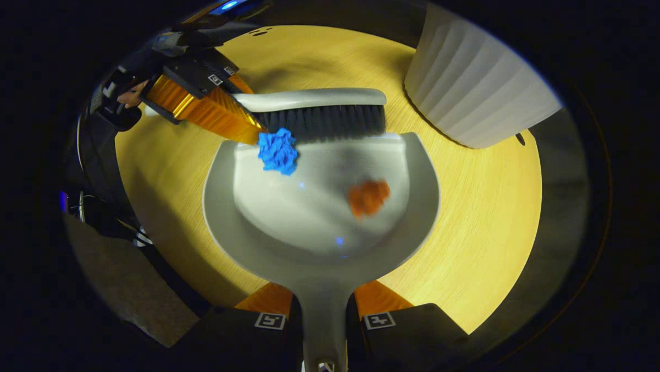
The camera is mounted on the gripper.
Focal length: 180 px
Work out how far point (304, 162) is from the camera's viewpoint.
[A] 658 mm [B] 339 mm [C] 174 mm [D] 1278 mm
C
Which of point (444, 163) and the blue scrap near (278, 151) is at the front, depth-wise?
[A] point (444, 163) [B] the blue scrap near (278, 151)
B
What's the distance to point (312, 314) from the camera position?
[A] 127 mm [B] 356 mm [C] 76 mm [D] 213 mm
C
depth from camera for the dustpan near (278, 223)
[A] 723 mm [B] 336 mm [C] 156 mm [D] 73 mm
C
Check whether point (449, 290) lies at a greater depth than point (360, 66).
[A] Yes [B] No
B
